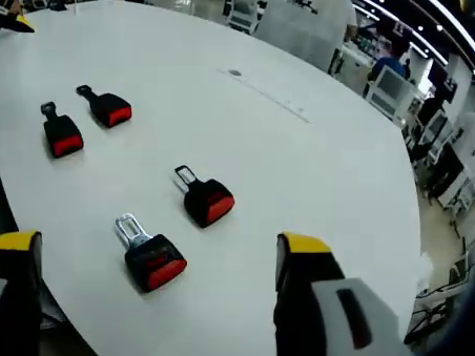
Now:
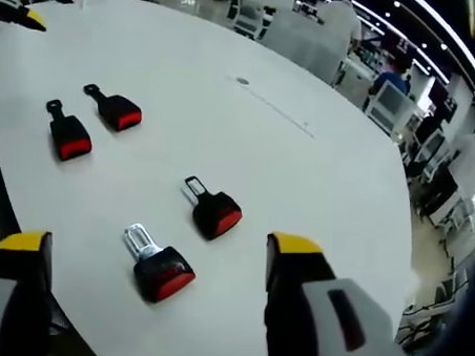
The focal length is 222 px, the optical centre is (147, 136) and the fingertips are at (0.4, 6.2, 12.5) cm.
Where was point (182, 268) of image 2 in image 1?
[172, 255]
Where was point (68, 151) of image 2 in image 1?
[61, 148]
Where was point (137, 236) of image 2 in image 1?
[128, 226]
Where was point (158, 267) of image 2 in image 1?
[148, 255]
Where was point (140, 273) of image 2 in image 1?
[131, 262]
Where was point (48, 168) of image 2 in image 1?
[43, 166]
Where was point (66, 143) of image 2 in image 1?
[59, 141]
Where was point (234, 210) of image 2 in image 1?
[226, 196]
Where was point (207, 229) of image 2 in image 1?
[199, 216]
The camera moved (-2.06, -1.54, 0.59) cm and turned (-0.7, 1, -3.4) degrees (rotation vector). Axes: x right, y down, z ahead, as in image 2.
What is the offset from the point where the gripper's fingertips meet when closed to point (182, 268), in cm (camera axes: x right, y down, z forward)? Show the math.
Same point in image 1: (172, 255)
Lens distortion: too large to triangulate
Depth ≈ 18.8 cm
Right of the camera ≈ 3.4 cm
Down from the camera ≈ 12.8 cm
Offset = (right, down, depth) − fingertips = (3.4, 12.8, 18.8) − (0.4, 6.2, 12.5) = (3.0, 6.6, 6.3) cm
Would the fingertips close on that exact spot? no
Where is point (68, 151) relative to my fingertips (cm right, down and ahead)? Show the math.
Same point in image 1: (61, 148)
Lens distortion: too large to triangulate
Depth ≈ 29.9 cm
Right of the camera ≈ -11.0 cm
Down from the camera ≈ 2.1 cm
Offset = (right, down, depth) − fingertips = (-11.0, 2.1, 29.9) − (0.4, 6.2, 12.5) = (-11.4, -4.1, 17.4) cm
Would the fingertips close on that exact spot? no
